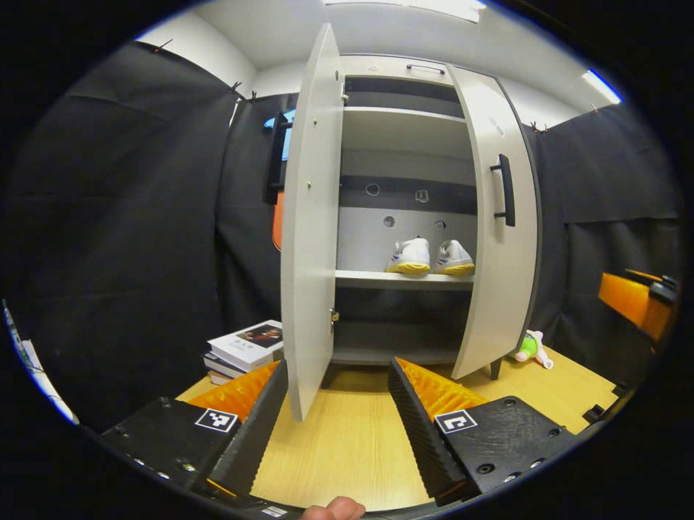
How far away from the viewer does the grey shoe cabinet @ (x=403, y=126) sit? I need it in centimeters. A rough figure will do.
48 centimetres.
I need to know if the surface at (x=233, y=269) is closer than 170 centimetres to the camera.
Yes.
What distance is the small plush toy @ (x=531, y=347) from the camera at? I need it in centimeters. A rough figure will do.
51 centimetres.
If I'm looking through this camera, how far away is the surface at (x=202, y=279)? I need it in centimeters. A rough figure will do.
77 centimetres.
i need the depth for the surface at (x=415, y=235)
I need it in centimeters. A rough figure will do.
67 centimetres.
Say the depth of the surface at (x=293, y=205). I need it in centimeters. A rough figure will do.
23 centimetres.
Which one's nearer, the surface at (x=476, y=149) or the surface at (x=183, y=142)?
The surface at (x=476, y=149).
